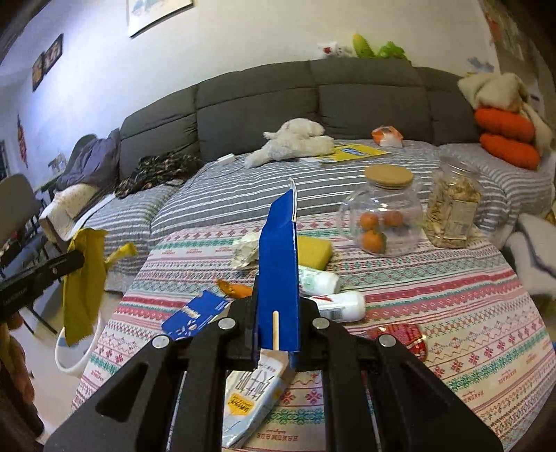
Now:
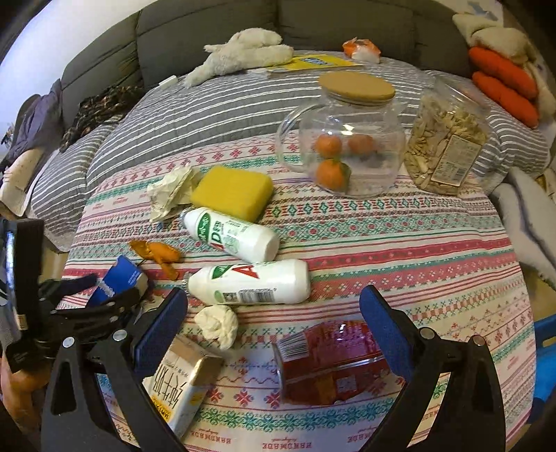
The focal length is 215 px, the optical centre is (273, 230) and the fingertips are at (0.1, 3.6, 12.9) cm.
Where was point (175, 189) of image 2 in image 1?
[257, 247]
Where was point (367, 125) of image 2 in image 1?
[396, 203]
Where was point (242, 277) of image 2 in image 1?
[319, 302]
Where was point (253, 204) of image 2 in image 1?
[321, 261]
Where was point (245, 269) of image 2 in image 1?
[321, 297]
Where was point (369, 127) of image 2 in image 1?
[397, 204]
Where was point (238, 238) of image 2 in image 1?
[315, 279]
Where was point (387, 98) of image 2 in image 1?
[409, 182]
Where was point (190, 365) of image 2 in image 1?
[279, 362]
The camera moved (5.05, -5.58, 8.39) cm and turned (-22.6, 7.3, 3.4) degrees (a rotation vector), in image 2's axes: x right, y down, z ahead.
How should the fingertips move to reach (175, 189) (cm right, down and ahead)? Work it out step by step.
In image 1: (257, 247)
Lens distortion: too large to triangulate
Estimated depth ≈ 24.8 cm
Right of the camera ≈ -12.3 cm
Down from the camera ≈ -5.1 cm
From the fingertips = (right, down, depth) - fingertips = (-12.3, -5.1, 24.8) - (0.1, 3.6, 12.9) = (-12.4, -8.7, 11.9) cm
Between the fingers? no
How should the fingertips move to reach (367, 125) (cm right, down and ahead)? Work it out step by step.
In image 1: (396, 203)
Lens distortion: too large to triangulate
Estimated depth ≈ 18.4 cm
Right of the camera ≈ 9.6 cm
Down from the camera ≈ -10.6 cm
From the fingertips = (right, down, depth) - fingertips = (9.6, -10.6, 18.4) - (0.1, 3.6, 12.9) = (9.5, -14.2, 5.5) cm
Between the fingers? no
